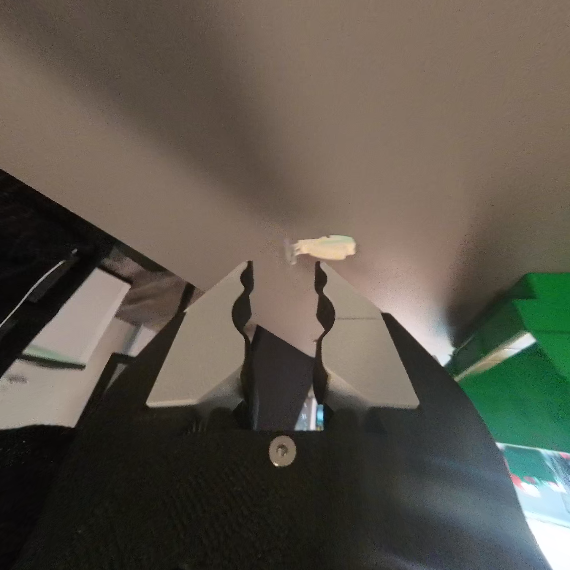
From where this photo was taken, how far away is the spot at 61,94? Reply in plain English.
The spot at 61,94 sits about 12.3 cm away.
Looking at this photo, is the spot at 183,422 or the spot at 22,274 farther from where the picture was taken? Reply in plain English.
I'd go with the spot at 22,274.
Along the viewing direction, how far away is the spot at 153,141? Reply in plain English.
It's roughly 13.7 cm from the lens.
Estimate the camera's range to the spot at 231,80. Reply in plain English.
That's 10.7 cm.
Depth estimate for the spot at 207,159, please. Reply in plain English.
I'd say 14.2 cm.
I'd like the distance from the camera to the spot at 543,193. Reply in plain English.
Somewhere near 12.9 cm.
